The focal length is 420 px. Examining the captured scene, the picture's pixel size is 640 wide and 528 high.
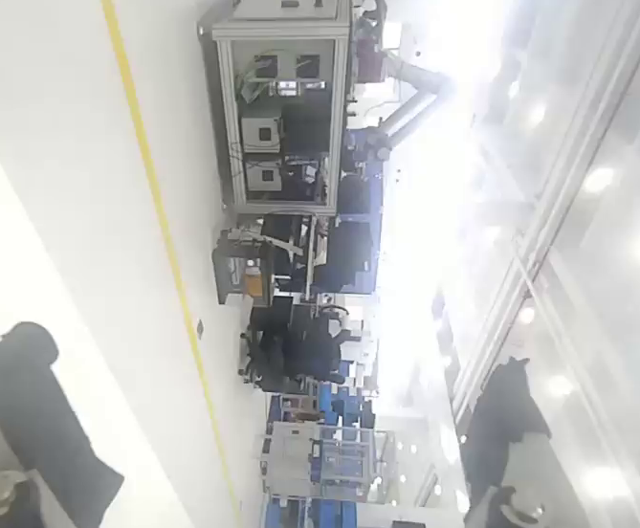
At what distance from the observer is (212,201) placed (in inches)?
135.17

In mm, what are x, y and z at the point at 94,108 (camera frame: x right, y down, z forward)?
(-894, -577, 1758)

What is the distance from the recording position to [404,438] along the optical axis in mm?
6598

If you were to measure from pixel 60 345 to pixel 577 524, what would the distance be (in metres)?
0.43

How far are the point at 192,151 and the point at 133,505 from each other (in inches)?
106.00

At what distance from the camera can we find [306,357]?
4.66 m

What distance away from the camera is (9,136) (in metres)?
1.27

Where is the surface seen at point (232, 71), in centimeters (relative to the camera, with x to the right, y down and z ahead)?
(-59.3, -118.9, 306.9)

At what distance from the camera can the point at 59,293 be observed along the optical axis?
0.39 m

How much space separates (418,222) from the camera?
584.9 centimetres

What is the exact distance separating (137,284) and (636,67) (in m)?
5.66

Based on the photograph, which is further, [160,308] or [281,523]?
[281,523]

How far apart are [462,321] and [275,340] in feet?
11.62

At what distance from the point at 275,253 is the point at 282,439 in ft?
10.50

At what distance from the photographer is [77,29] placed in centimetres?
165.7

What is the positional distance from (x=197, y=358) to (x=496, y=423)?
10.379 feet

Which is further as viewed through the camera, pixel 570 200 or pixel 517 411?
pixel 570 200

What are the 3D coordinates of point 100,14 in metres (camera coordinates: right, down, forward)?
(-0.867, -0.928, 1.831)

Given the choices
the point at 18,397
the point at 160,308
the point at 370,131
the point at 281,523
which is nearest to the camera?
the point at 18,397

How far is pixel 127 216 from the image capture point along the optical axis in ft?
6.59

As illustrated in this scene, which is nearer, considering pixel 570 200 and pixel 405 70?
pixel 405 70

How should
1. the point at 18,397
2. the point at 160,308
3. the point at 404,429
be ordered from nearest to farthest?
the point at 18,397
the point at 160,308
the point at 404,429

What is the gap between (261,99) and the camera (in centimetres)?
337.1
